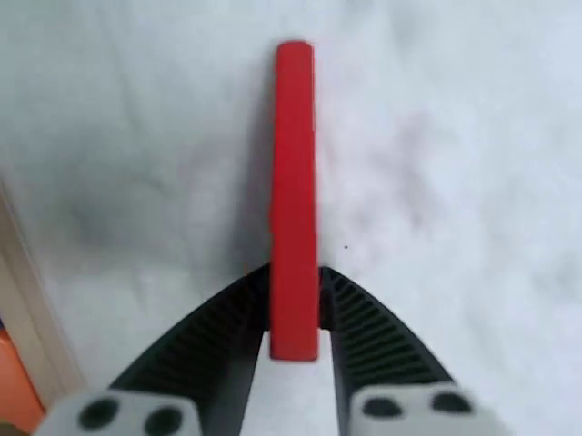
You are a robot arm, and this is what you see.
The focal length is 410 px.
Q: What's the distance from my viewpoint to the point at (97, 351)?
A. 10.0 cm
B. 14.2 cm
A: B
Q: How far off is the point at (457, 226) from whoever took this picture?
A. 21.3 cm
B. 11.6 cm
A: B
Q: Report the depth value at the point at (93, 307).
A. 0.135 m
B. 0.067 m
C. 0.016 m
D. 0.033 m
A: A
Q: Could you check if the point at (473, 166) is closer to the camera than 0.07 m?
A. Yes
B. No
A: B
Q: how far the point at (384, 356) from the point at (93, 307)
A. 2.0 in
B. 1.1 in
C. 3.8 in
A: C
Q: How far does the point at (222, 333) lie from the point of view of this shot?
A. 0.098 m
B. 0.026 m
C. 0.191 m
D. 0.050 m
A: A
